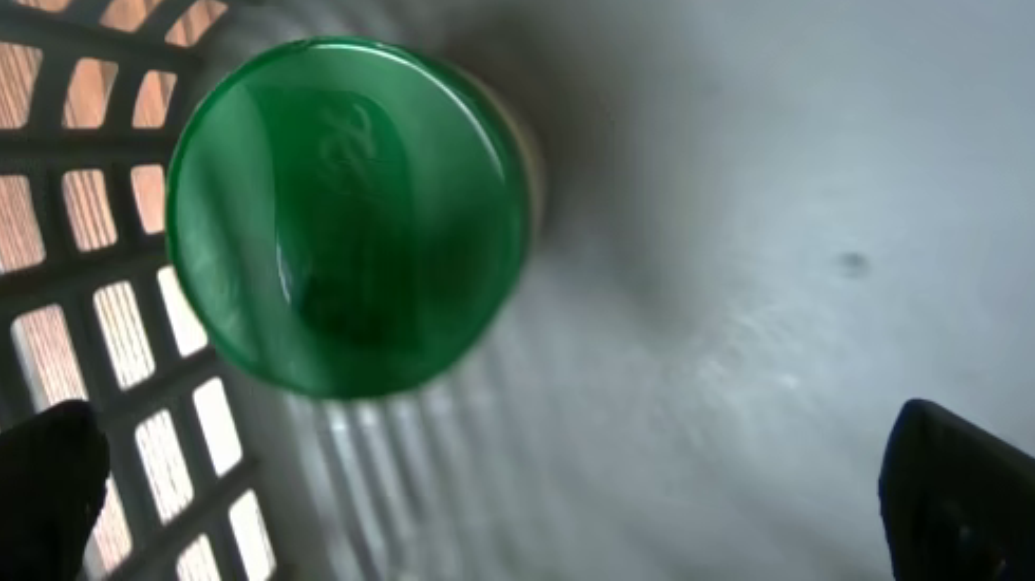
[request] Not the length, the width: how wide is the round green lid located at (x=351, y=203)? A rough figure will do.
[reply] ~7 cm
